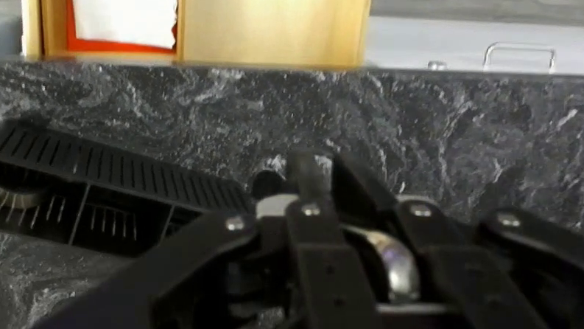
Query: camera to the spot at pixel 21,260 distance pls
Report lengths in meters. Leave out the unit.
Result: 0.543
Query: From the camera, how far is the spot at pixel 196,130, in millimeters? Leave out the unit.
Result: 547
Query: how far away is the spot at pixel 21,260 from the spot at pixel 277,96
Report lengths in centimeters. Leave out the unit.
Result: 31.7
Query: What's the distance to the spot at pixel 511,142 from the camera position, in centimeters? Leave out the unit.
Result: 66.0
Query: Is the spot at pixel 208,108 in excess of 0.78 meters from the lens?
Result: no
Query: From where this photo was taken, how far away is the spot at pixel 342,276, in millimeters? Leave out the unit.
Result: 99
